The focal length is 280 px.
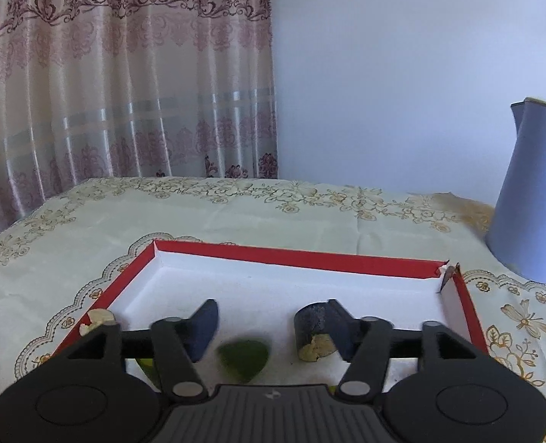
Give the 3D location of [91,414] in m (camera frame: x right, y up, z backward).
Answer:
(-0.037, -0.039, -0.039)

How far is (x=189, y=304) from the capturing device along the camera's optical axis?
0.258 metres

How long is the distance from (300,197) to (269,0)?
103.9cm

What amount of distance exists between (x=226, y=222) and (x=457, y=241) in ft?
1.102

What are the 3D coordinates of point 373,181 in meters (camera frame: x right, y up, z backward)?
(0.384, 0.155, -1.040)

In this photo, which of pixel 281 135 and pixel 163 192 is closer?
pixel 163 192

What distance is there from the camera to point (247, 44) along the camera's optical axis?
103.2cm

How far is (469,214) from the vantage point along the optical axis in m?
0.416

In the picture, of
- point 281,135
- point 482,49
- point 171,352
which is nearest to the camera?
point 171,352

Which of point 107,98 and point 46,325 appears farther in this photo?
point 107,98

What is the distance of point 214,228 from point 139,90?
70.5 cm

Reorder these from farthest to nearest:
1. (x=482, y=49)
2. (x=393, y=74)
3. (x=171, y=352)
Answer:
(x=393, y=74), (x=482, y=49), (x=171, y=352)

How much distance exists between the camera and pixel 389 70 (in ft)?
2.715

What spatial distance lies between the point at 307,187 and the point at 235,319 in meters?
0.331

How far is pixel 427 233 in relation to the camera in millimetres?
369

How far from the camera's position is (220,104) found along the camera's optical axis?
106.4cm

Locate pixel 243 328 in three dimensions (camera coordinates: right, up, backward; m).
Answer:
(-0.025, -0.091, -0.231)

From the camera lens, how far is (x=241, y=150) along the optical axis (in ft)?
3.887

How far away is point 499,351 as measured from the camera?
0.179m

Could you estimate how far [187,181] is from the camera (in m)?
0.580

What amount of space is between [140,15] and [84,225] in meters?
0.739

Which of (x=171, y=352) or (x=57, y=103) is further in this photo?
(x=57, y=103)

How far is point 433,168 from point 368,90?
14.08 inches
